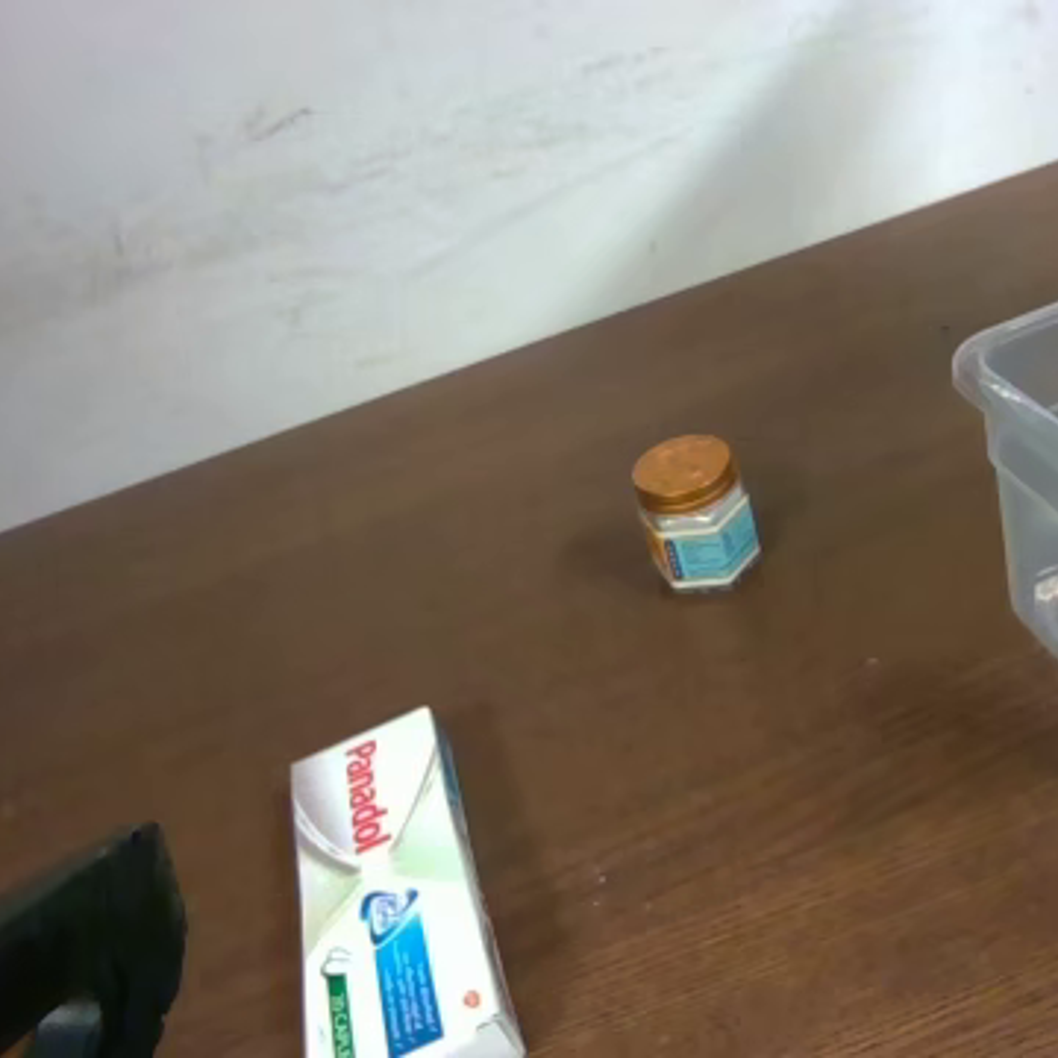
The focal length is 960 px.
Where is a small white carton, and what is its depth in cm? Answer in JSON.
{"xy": [407, 997], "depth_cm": 24.2}
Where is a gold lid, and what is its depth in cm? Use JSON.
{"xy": [683, 471], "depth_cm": 36.8}
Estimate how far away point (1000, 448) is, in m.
0.285
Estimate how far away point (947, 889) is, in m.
0.258
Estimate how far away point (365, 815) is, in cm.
29.5
